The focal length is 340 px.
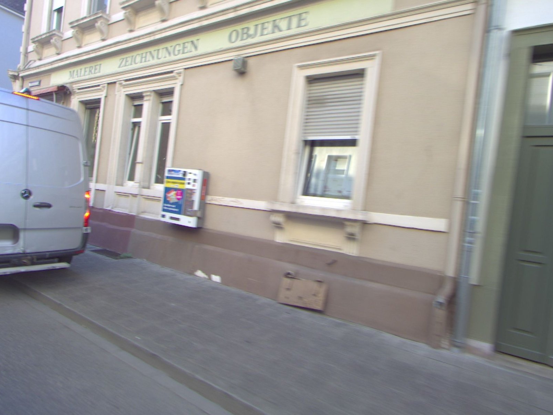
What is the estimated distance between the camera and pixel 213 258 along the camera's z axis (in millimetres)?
6001

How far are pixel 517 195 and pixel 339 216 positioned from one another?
2051mm

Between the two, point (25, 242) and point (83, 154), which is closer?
point (25, 242)

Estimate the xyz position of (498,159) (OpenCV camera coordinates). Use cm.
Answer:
(249, -51, 392)

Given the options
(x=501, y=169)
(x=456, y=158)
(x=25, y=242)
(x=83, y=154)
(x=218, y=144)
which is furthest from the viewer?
(x=218, y=144)

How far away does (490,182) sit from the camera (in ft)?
13.2

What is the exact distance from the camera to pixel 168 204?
6561 mm

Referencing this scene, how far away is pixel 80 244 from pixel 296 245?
3377 millimetres

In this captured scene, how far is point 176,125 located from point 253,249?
10.2ft

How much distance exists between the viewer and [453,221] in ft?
13.8

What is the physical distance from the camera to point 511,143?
12.7ft

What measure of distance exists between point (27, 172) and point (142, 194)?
3.03 m

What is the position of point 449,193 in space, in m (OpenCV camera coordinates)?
(2.11, -0.16, 4.24)

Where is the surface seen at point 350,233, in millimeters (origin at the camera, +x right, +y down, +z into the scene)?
(1025, 354, 4740)

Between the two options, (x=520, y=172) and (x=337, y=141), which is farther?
(x=337, y=141)

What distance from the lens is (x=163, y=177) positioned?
26.4 feet

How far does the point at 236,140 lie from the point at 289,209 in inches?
69.6

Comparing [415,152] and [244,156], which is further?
[244,156]

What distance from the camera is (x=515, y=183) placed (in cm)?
394

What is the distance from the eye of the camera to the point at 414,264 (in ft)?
14.4

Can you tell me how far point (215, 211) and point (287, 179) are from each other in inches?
63.0

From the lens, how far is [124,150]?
8.28 metres

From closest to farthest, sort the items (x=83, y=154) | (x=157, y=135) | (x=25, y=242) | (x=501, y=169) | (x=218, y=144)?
1. (x=501, y=169)
2. (x=25, y=242)
3. (x=83, y=154)
4. (x=218, y=144)
5. (x=157, y=135)
